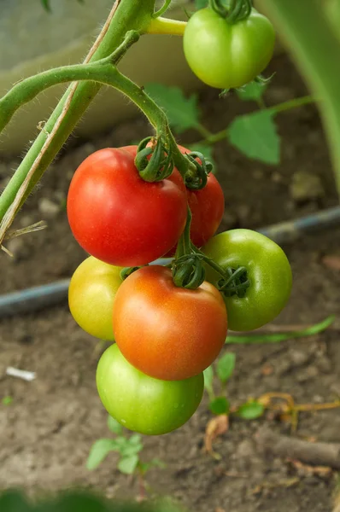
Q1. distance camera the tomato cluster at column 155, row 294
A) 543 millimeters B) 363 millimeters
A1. A

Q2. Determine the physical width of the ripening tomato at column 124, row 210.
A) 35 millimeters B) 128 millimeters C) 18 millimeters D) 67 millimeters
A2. D

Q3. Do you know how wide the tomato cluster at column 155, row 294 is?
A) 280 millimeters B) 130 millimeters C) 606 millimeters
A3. B

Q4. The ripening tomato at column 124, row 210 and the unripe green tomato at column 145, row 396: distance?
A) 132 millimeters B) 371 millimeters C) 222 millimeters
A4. A

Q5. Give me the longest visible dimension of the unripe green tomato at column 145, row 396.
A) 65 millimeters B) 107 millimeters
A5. A

